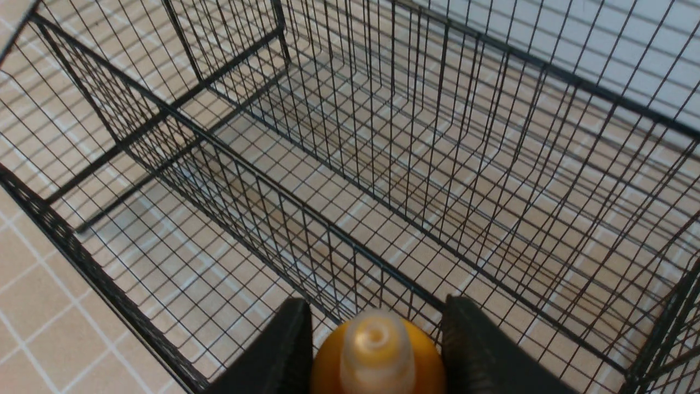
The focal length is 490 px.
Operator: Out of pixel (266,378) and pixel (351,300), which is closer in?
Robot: pixel (266,378)
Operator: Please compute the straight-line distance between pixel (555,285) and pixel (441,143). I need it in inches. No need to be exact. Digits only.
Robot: 6
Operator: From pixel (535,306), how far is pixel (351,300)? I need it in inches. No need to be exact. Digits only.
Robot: 5
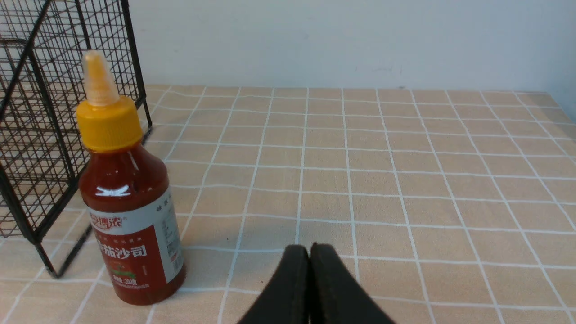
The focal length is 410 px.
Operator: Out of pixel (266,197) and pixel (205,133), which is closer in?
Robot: pixel (266,197)
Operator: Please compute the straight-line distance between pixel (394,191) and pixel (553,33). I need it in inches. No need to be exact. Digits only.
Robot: 13
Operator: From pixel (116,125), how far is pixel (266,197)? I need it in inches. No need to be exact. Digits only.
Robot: 8
